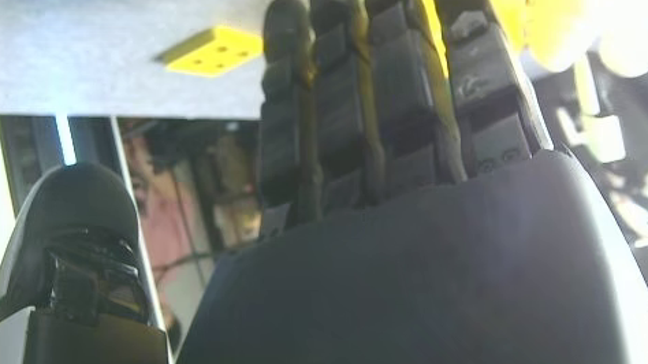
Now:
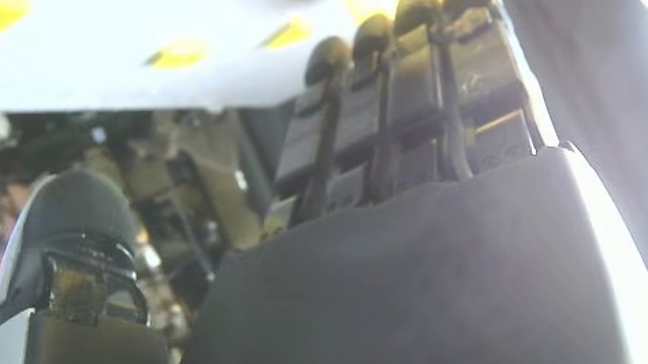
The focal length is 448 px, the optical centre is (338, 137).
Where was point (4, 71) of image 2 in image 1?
[222, 88]
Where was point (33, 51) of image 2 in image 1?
[249, 75]
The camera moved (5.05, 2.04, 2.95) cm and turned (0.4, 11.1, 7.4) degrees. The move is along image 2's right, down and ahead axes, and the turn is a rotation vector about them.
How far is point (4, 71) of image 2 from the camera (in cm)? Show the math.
In image 1: (222, 88)
Lens distortion: small
Corrected for the turn = (222, 88) rotated by (-0.4, -11.1, -7.4) degrees = (118, 110)
Disparity in x = 118 - 4 = 114 px
Pixels from centre = 118 - 338 = -220 px
Depth = (focal length × move right - pixels from centre × move ahead) / disparity = (448 × 5.05 - (-220) × 2.95) / 114 = (2262.4 - (-649)) / 114 = 2911.4 / 114 = 25.5 cm
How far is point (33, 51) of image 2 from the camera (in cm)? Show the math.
In image 1: (249, 75)
Lens distortion: small
Corrected for the turn = (249, 75) rotated by (-0.4, -11.1, -7.4) degrees = (147, 93)
Disparity in x = 147 - 33 = 114 px
Pixels from centre = 147 - 338 = -191 px
Depth = (focal length × move right - pixels from centre × move ahead) / disparity = (448 × 5.05 - (-191) × 2.95) / 114 = (2262.4 - (-563.45)) / 114 = 2825.85 / 114 = 24.8 cm
